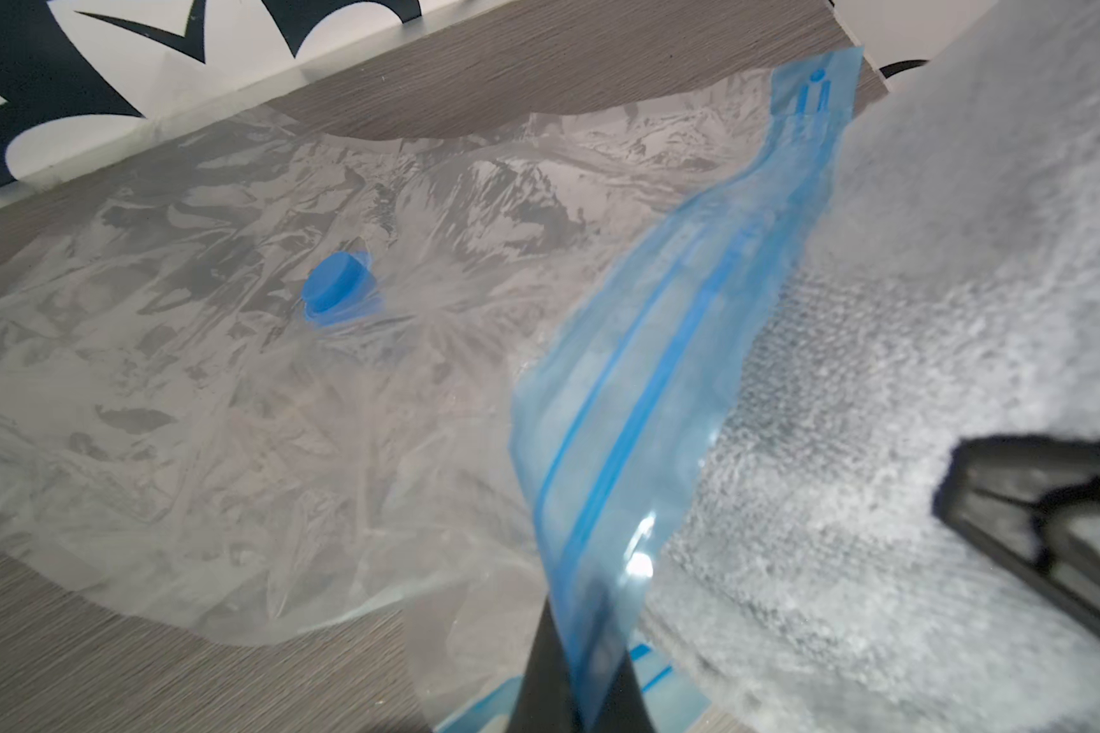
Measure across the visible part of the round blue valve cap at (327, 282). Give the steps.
Physical size ≈ 4.8 cm
Edges: (303, 300), (359, 261)
Size in the image = √((359 − 303)² + (300 − 261)²) = 68 px
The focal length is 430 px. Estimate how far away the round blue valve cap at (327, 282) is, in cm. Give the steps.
Depth = focal length × physical size ÷ size in the image = 430 × 4.8 ÷ 68 = 30.4 cm
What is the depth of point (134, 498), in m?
0.272
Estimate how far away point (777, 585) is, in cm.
9.1
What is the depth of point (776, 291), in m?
0.092
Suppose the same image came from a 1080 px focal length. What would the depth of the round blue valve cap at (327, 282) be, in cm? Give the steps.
Depth = focal length × physical size ÷ size in the image = 1080 × 4.8 ÷ 68 = 76.2 cm
